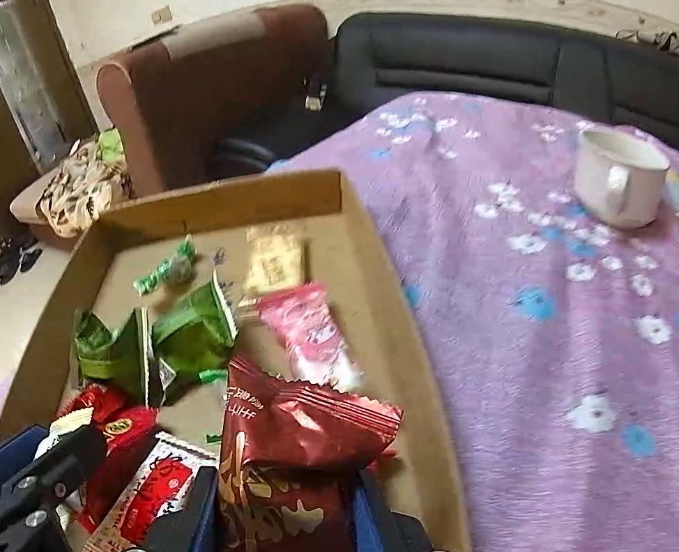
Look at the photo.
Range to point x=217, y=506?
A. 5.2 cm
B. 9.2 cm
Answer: B
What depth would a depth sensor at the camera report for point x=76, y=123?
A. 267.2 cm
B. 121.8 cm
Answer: A
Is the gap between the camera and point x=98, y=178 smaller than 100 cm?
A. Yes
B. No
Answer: B
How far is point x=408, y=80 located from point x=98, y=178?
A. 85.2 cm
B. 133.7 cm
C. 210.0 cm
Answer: B
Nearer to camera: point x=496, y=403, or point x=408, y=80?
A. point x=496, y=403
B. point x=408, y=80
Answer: A
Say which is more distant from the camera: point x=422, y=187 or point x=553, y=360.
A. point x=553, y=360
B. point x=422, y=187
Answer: B
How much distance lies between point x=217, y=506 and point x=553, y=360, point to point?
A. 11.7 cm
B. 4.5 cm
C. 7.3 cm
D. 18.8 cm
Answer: D
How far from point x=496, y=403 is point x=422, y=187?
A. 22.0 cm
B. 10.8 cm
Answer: A
